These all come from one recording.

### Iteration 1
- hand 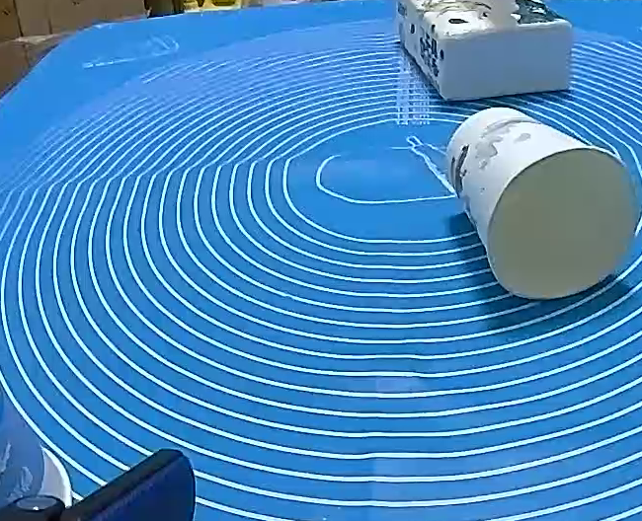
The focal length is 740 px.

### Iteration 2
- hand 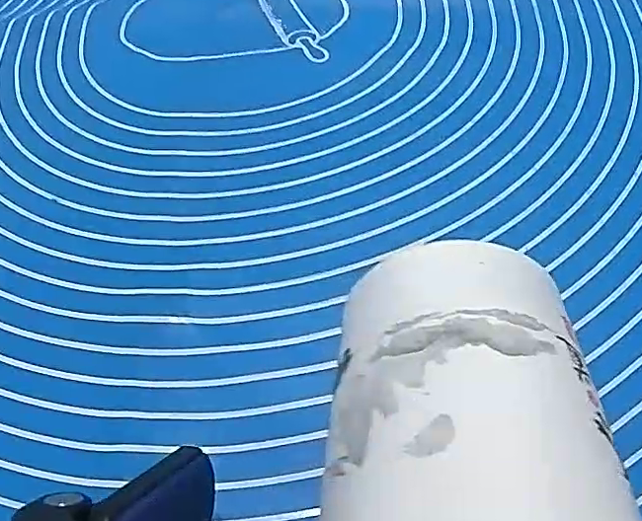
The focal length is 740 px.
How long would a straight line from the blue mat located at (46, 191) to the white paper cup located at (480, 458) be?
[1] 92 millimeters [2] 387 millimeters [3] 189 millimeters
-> [3] 189 millimeters
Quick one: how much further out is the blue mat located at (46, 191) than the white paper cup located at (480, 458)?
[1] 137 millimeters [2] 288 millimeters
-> [1] 137 millimeters
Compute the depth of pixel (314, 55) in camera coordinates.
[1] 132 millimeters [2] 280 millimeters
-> [2] 280 millimeters
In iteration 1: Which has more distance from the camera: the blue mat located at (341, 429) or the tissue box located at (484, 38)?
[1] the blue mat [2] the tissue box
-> [2] the tissue box
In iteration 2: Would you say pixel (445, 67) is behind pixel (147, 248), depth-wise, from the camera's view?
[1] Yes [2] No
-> [1] Yes
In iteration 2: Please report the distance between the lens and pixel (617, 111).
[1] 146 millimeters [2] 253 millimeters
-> [2] 253 millimeters
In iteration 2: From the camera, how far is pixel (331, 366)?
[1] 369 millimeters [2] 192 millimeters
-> [2] 192 millimeters
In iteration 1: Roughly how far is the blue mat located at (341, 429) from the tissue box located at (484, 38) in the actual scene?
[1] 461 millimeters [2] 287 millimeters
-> [2] 287 millimeters
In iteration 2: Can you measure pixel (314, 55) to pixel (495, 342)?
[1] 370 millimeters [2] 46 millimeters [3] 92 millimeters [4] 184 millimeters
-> [4] 184 millimeters
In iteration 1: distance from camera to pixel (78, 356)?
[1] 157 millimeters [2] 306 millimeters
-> [2] 306 millimeters
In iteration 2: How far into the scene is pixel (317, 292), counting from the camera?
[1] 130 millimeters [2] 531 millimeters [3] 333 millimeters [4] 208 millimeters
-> [4] 208 millimeters
